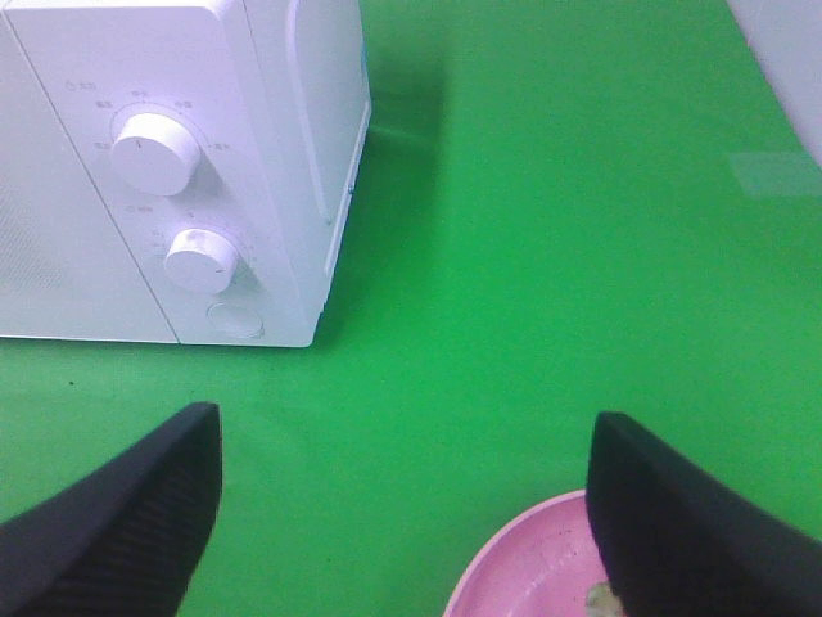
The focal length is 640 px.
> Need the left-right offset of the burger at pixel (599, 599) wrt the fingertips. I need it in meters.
0.095 meters to the right
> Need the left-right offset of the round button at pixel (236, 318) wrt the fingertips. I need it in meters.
0.103 meters to the left
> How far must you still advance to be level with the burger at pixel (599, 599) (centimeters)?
roughly 14.0 centimeters
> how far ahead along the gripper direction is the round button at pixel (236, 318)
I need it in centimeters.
roughly 26.7 centimeters
